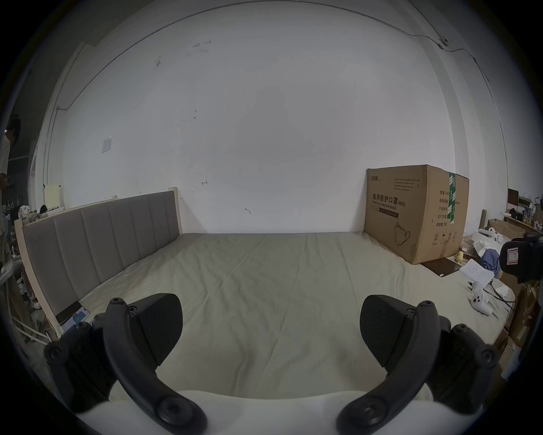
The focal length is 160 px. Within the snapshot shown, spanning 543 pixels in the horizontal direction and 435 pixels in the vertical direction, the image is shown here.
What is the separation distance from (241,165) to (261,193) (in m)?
0.251

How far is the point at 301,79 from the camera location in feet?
3.080

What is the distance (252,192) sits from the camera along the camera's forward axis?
1156 millimetres

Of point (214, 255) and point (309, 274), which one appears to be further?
point (214, 255)

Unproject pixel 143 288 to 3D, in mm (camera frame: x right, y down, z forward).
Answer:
(-509, 280, 465)

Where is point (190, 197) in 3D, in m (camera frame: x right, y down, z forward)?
(-0.650, -0.163, 1.180)

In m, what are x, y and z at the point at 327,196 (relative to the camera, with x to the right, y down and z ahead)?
(0.414, -0.162, 1.145)

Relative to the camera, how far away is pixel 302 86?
3.136 ft

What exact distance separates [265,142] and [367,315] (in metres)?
1.172

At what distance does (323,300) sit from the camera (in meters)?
0.463

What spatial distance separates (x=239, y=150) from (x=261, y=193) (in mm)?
356

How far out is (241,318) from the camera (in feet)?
1.301

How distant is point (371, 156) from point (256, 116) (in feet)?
3.057

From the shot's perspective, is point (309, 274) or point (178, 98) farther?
point (178, 98)

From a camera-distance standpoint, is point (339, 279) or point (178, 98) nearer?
point (339, 279)

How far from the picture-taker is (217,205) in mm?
1188

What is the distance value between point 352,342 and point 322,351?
0.267 ft

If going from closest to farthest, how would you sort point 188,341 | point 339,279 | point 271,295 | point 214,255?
point 188,341, point 271,295, point 339,279, point 214,255

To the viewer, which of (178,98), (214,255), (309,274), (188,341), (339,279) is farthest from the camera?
(178,98)

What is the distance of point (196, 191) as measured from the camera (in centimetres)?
116.7

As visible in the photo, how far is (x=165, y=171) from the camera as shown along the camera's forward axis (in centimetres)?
113.2

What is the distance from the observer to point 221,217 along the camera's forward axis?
47.50 inches

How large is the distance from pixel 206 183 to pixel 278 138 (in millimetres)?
636
